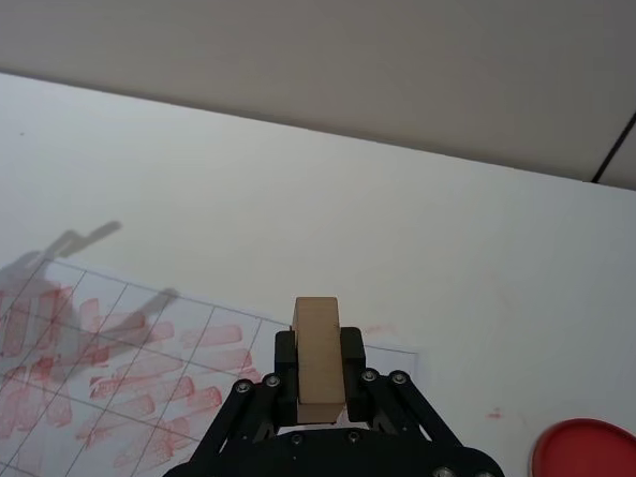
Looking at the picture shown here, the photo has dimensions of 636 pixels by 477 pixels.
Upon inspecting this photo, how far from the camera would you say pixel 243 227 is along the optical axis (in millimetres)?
317

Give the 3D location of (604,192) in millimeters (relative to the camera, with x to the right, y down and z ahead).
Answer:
(219, -35, 328)

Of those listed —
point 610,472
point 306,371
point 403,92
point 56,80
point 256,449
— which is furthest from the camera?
point 56,80

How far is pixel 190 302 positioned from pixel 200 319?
0.050 feet

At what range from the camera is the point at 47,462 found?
22.3 centimetres

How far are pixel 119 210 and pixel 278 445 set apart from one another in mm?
274

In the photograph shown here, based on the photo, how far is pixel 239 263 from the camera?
0.979 feet

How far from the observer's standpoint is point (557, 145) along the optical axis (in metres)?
0.330

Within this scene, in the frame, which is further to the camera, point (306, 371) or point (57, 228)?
point (57, 228)

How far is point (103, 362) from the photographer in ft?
0.845

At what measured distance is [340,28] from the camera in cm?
31.7

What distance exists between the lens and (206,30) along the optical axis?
35.2 cm

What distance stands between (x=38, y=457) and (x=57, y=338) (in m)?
0.072

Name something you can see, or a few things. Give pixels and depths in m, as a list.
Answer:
- paper (104,362): 0.257 m
- stamp (316,357): 0.163 m

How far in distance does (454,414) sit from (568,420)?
5.6cm

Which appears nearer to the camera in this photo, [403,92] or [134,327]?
[134,327]

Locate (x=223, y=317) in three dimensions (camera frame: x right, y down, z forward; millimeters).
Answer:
(-62, 52, 274)

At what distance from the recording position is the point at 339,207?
0.327 m
